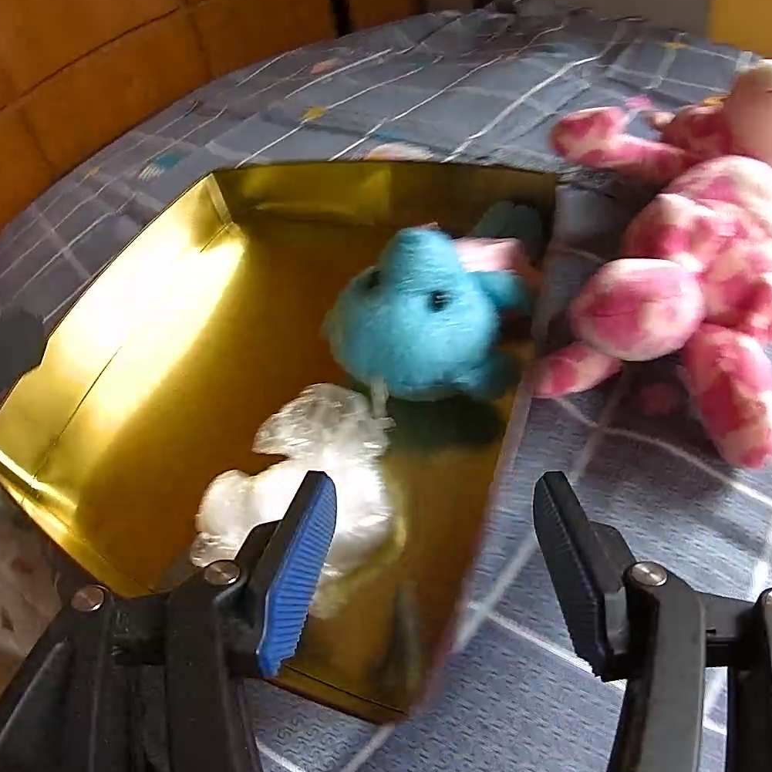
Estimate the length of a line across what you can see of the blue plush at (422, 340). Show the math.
Real size ≈ 6.5 cm
Opposite edges: (395, 397), (464, 254)
Size in the image = √((464 − 395)² + (397 − 254)²) = 159 px
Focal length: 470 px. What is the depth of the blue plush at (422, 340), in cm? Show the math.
Depth = focal length × real size / size in the image = 470 × 6.5 / 159 = 19.2 cm
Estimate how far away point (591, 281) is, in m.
0.169
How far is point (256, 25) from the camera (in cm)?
81.1
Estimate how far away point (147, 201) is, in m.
0.419
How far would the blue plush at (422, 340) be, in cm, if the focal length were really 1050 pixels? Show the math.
Depth = focal length × real size / size in the image = 1050 × 6.5 / 159 = 42.9 cm
